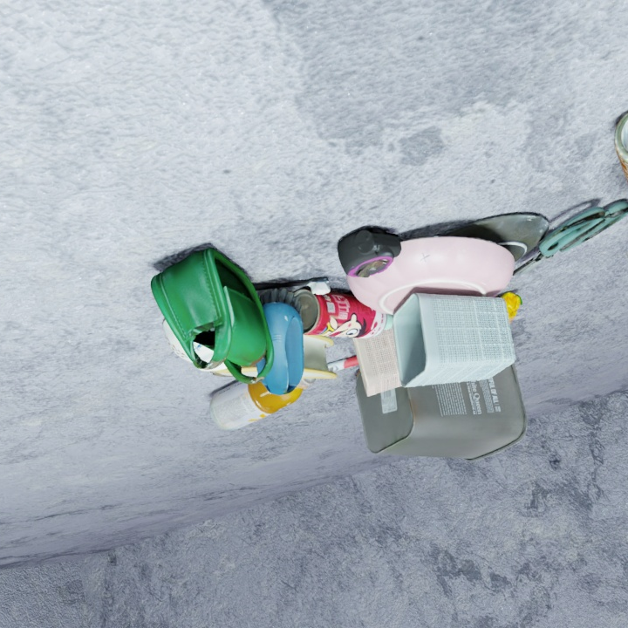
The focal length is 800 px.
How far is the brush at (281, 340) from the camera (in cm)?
89.0
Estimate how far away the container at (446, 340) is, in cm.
90.2
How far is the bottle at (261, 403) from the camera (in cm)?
122.2
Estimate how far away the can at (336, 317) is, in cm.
96.9
